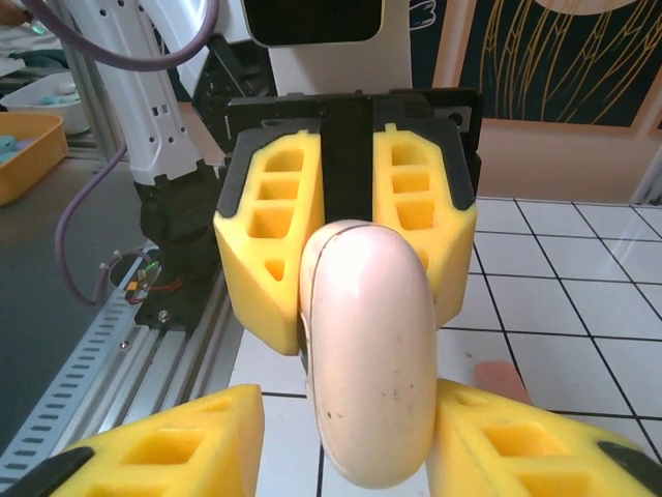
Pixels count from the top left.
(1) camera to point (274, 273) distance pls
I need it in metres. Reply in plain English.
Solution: The depth of point (274, 273) is 0.099m.
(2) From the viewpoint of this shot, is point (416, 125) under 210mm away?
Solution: yes
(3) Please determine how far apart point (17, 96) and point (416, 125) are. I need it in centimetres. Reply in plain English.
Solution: The distance separating point (17, 96) and point (416, 125) is roughly 105.2cm.
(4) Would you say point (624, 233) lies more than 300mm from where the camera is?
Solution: yes
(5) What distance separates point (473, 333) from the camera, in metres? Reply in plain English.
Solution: The range from the camera to point (473, 333) is 0.466m.
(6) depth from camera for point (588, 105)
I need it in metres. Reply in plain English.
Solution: The range from the camera to point (588, 105) is 0.680m.
